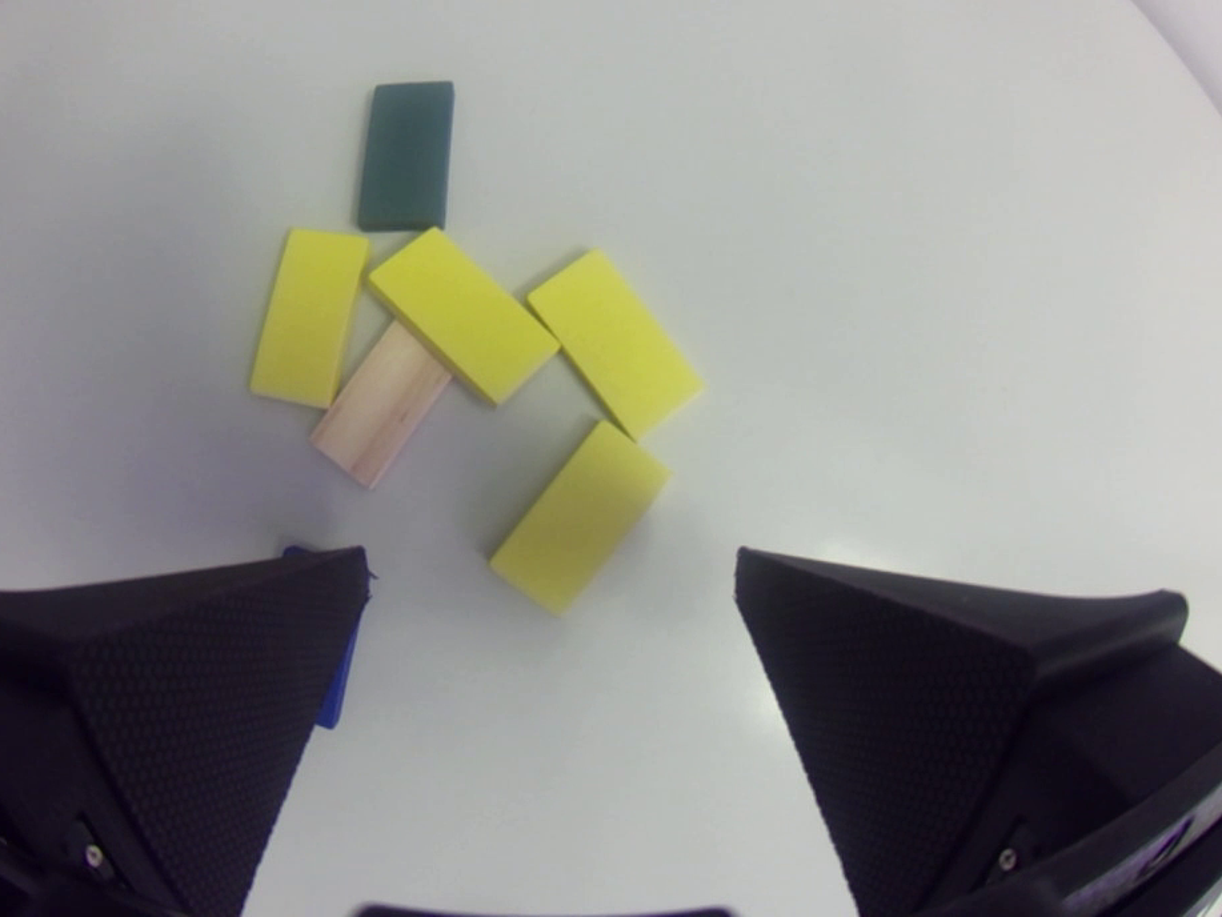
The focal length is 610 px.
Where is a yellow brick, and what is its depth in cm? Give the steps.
Position in the image: (549, 559)
Edges: (522, 593), (637, 446)
Span in pixels = √((637 - 522)² + (593 - 446)²) = 187 px
True span ≈ 4.2 cm
Distance from the camera = focal length × true span / span in pixels = 610 × 4.2 / 187 = 13.7 cm
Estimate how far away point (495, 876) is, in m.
0.13
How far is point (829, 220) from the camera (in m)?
0.15
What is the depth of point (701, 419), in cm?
14.3
